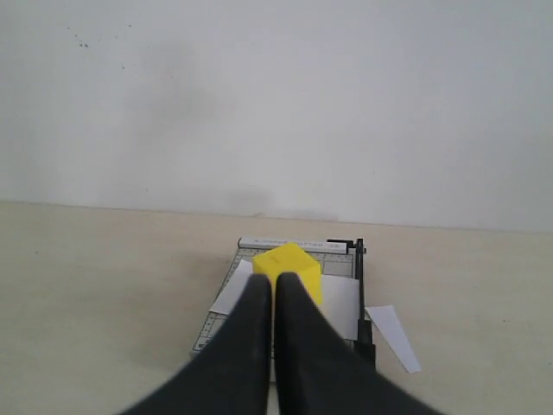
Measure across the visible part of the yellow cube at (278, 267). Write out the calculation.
Actual span ≈ 8.4 cm
Endpoints: (252, 262), (321, 277)
Span in pixels = √((321 - 252)² + (277 - 262)²) = 71 px
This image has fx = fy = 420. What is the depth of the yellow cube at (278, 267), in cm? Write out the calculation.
Distance = focal length · actual span / span in pixels = 420 · 8.4 / 71 = 49.7 cm
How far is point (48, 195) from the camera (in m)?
0.910
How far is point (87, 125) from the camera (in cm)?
80.5
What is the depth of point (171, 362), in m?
0.512
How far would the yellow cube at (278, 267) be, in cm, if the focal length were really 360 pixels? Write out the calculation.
Distance = focal length · actual span / span in pixels = 360 · 8.4 / 71 = 42.6 cm
